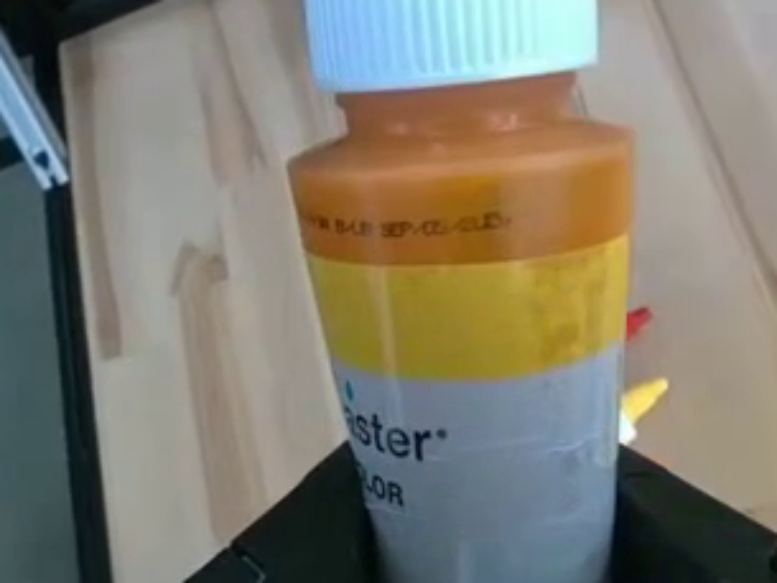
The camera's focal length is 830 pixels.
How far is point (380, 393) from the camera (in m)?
0.077
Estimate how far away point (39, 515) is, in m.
1.422
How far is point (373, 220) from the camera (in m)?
0.070
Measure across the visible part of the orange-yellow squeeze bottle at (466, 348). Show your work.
Physical span ≈ 2.7 cm
Opposite edges: (329, 348), (620, 348)
Span in the image = 620 - 329 = 291 px
